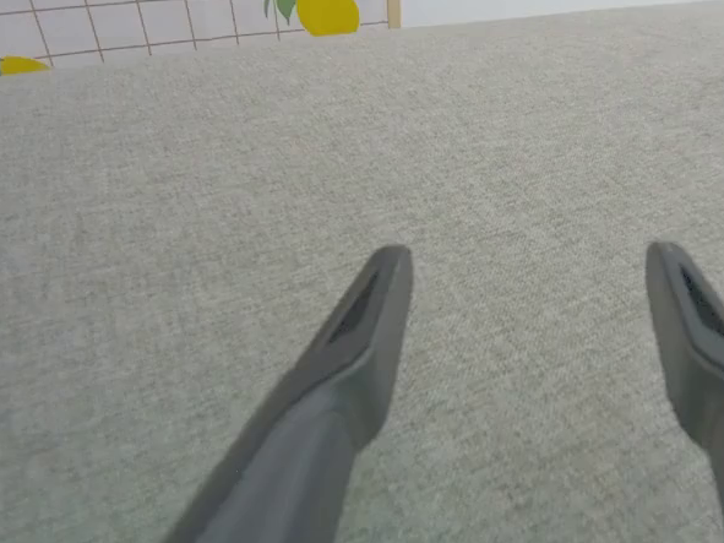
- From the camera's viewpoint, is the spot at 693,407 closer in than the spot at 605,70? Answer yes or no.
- yes
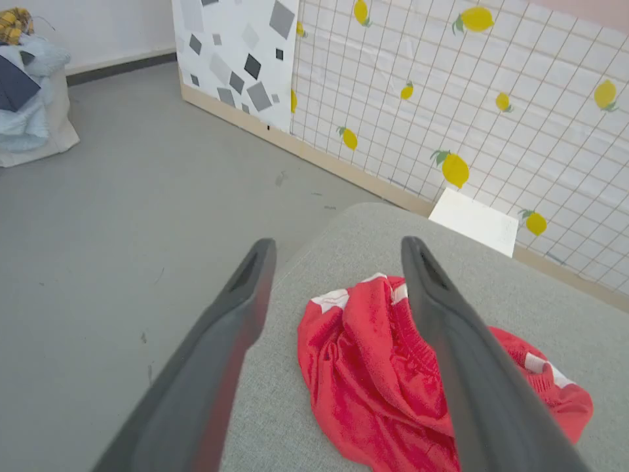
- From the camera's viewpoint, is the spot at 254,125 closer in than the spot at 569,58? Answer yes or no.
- no
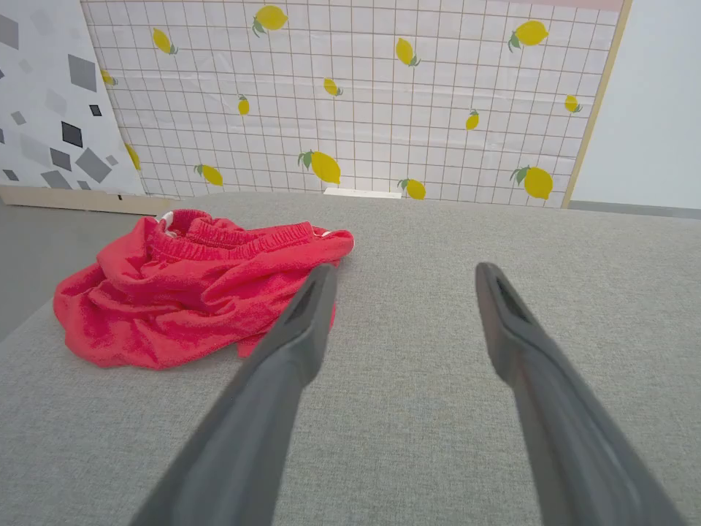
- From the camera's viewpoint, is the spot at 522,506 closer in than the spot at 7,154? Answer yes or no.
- yes
